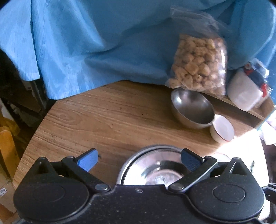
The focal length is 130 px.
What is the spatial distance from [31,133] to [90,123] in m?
0.534

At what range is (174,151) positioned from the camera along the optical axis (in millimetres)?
228

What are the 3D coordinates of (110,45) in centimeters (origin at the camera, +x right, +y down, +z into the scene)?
(-7.6, -19.5, 29.8)

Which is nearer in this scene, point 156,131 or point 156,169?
point 156,169

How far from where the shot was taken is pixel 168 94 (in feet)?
1.240

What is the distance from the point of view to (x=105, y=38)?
0.275 metres

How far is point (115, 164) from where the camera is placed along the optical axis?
22.3 cm

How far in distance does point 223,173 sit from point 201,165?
22mm

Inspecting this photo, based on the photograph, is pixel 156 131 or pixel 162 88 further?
pixel 162 88

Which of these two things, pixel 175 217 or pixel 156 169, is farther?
pixel 156 169

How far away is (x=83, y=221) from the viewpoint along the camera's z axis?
3.4cm

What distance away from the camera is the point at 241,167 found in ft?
0.240

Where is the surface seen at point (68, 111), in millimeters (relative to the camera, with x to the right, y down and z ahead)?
(-168, -17, 274)

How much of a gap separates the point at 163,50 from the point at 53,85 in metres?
0.295

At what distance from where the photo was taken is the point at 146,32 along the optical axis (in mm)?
291

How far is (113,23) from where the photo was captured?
0.242 metres

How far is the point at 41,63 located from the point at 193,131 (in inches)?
14.90
